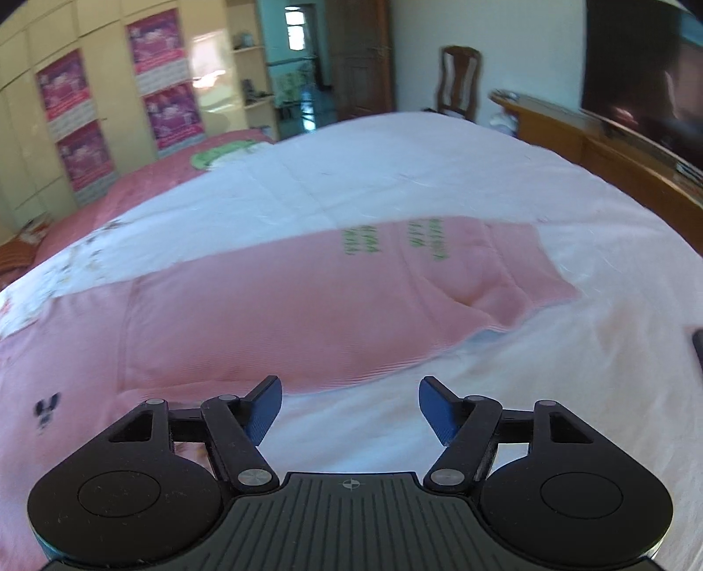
Prompt: Can you tell me which is farther away, pixel (491, 95) or pixel (273, 30)?
Response: Pixel (273, 30)

Prompt: Report the depth value at pixel (588, 157). A rough figure will do.
Response: Approx. 1.01 m

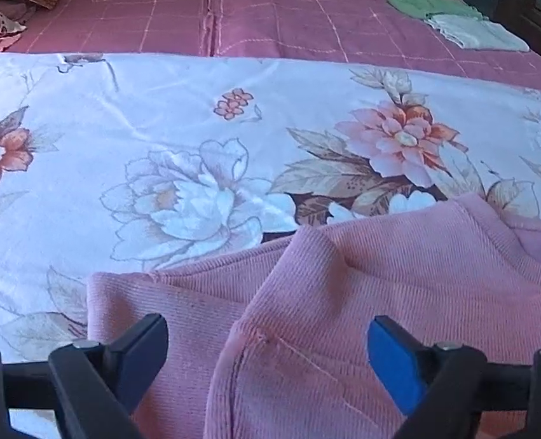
Prompt: Can you tell me which is farther away, pixel (416, 366) or pixel (280, 110)?
Response: Pixel (280, 110)

Prompt: Report the depth value at pixel (146, 301). A rough figure will do.
Response: Approx. 0.20 m

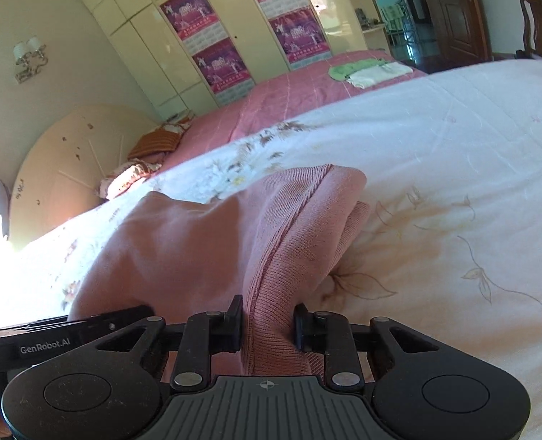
Prompt: Can you tell me which is farther away, pixel (198, 133) or pixel (403, 131)?
Response: Pixel (198, 133)

Prompt: Report the depth value at pixel (399, 217). A rough figure will do.
Response: Approx. 0.21 m

